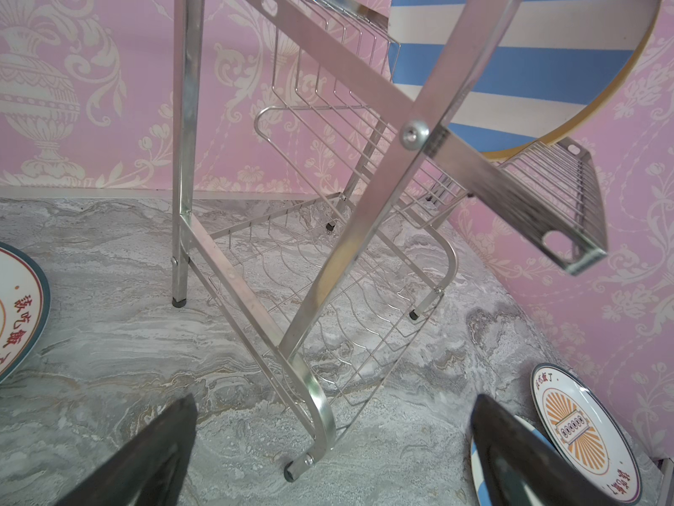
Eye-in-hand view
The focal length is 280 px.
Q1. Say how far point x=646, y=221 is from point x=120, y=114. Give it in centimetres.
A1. 93.9 cm

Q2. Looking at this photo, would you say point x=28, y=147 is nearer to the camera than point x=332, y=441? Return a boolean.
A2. false

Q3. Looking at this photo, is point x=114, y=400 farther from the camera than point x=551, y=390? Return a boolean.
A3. false

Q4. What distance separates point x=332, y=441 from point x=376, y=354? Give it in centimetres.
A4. 22.9 cm

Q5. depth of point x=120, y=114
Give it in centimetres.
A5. 38.4 cm

